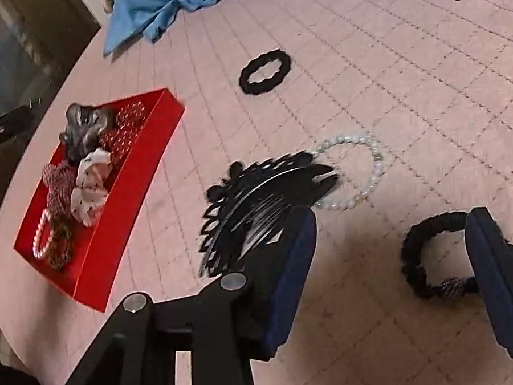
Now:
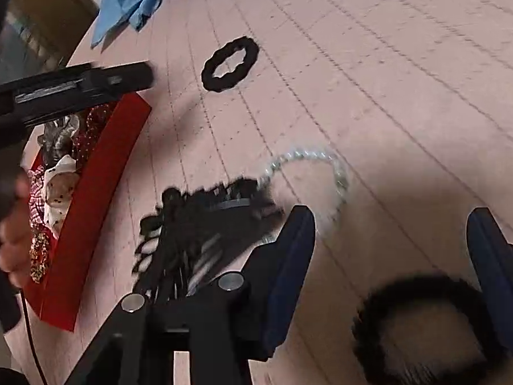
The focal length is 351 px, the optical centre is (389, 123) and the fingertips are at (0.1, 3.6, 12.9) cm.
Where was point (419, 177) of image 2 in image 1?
[439, 151]
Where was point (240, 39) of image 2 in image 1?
[274, 52]
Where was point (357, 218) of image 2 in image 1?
[394, 181]
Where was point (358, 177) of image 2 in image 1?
[391, 153]
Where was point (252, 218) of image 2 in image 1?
[311, 183]
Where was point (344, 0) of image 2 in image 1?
[364, 24]
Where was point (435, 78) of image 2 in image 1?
[445, 83]
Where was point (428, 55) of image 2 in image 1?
[438, 66]
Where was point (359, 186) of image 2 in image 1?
[394, 160]
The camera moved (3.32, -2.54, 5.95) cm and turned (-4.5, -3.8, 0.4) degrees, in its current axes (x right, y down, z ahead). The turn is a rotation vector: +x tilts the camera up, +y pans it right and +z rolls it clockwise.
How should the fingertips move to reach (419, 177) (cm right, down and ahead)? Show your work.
In image 1: (439, 151)
Lens distortion: small
With the camera's turn undone = (439, 151) rotated by (4.5, 3.8, -0.4) degrees = (463, 123)
Parallax in y = 123 - 177 = -54 px
Pixels from centre = 123 - 123 = 0 px
Depth = (focal length × move down - pixels from centre × move ahead) / parallax = (351 × (-2.54) - 0 × 5.95) / (-54) = (-891.54 - 0) / (-54) = -891.54 / (-54) = 16.5 cm
Right of the camera = (x - centre x) × depth / focal length = (419 - 389) × 16.5 / 351 = 1.4 cm
Down from the camera = (y - centre y) × depth / focal length = (177 - 123) × 16.5 / 351 = 2.5 cm
From the fingertips = (right, down, depth) - fingertips = (1.4, 2.5, 16.5) - (0.1, 3.6, 12.9) = (1.3, -1.1, 3.6) cm
Would closing now pinch that exact spot? no
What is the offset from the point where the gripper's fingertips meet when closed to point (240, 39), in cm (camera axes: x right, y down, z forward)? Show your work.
In image 1: (274, 52)
Lens distortion: too large to triangulate
Depth ≈ 28.0 cm
Right of the camera ≈ -13.0 cm
Down from the camera ≈ -7.3 cm
From the fingertips = (right, down, depth) - fingertips = (-13.0, -7.3, 28.0) - (0.1, 3.6, 12.9) = (-13.1, -10.9, 15.1) cm
Would closing now pinch that exact spot? no
